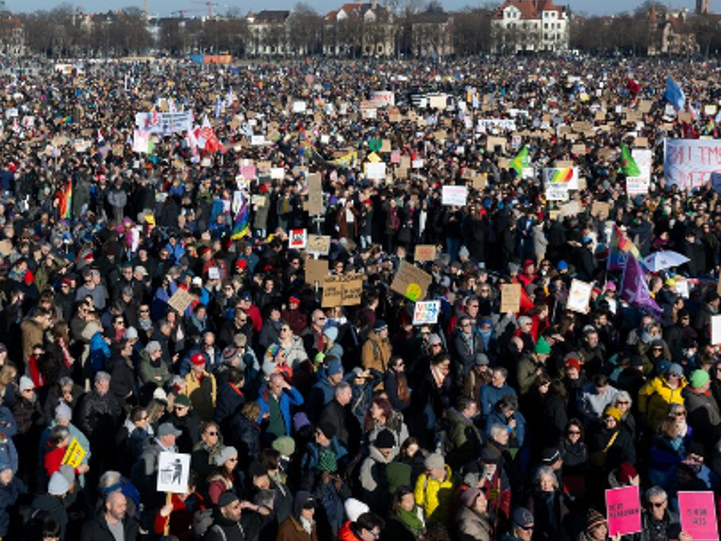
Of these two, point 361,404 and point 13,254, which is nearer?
point 361,404

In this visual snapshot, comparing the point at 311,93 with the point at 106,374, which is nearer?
the point at 106,374

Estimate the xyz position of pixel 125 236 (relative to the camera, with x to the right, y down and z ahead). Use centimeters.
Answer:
(-288, -42, 1588)

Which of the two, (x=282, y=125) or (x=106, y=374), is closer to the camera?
(x=106, y=374)

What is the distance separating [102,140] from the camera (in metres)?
28.8

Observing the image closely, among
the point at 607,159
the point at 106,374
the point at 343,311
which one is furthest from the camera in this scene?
the point at 607,159

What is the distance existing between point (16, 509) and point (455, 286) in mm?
6532

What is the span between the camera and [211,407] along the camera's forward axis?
29.6ft

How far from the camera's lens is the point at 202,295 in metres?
12.4

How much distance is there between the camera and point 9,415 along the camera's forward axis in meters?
8.13

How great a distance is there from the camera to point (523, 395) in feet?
32.3

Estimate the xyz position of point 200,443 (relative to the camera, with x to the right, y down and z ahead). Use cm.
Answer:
(-100, 108, 810)

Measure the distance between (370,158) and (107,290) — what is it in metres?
11.1

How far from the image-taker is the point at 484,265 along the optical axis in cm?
1746

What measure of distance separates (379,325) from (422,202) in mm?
8738

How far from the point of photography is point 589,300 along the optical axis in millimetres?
12466

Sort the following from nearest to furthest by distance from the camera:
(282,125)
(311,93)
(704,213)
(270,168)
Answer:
1. (704,213)
2. (270,168)
3. (282,125)
4. (311,93)

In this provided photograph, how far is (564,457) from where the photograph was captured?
8066 millimetres

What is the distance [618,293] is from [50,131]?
22719 millimetres

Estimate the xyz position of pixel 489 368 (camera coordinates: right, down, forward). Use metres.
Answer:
(0.90, 0.69, 9.35)

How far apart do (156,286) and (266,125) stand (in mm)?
22606

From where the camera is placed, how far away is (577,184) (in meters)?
21.6

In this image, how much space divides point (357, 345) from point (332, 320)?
1.17 ft
